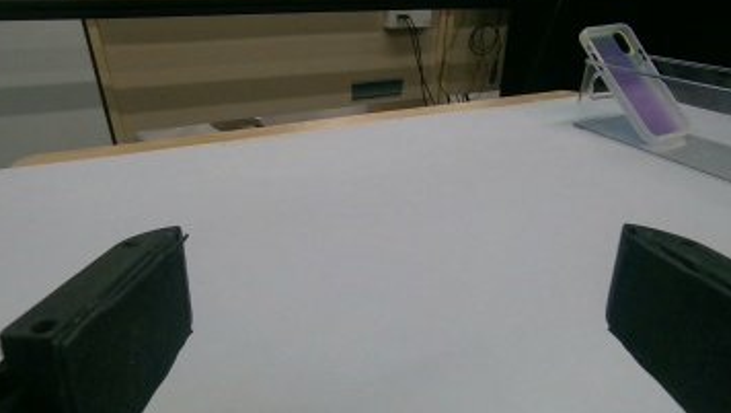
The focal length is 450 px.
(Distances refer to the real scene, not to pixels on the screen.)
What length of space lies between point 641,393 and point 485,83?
6.049 ft

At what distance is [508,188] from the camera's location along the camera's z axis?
0.367 m

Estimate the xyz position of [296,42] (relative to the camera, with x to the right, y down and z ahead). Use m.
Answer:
(-0.229, -0.543, 1.477)

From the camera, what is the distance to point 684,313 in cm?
7.5

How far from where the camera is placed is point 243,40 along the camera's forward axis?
4.596ft

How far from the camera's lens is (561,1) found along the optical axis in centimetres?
137.6

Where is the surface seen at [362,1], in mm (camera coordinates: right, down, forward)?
(-10, -547, 1197)

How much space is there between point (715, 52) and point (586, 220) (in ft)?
3.583

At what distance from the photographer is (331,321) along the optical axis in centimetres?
22.2

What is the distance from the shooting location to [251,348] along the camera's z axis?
204 mm

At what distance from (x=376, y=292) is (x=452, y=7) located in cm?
128.1

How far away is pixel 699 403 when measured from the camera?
7.3 centimetres

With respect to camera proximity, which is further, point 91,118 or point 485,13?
point 485,13

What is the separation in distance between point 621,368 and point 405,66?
161.3 centimetres

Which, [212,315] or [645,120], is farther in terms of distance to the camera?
[645,120]

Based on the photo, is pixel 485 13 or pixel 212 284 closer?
pixel 212 284

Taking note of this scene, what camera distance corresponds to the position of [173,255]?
8.4 cm

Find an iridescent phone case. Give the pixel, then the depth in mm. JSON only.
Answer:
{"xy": [633, 81], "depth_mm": 469}
